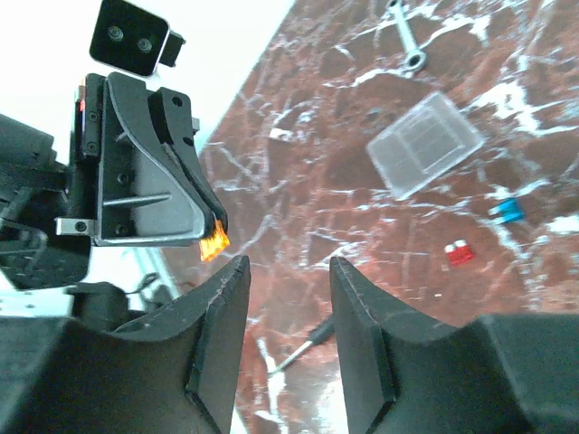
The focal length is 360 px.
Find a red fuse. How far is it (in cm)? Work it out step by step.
Location: (459, 254)
Edge pixels: (447, 258), (469, 247)
Size in the image = √((469 − 447)² + (258 − 247)²) = 25 px
Actual size ≈ 1.9 cm
Distance from the camera = focal length × actual size ÷ size in the image = 360 × 1.9 ÷ 25 = 27.4 cm
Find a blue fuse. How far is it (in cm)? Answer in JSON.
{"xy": [507, 211], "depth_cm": 27.3}
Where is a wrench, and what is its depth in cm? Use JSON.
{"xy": [407, 41], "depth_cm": 41.2}
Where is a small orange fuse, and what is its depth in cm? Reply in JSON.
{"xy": [214, 242], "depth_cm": 16.4}
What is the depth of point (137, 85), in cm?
21.2
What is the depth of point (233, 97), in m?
0.683
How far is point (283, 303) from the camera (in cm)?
39.8
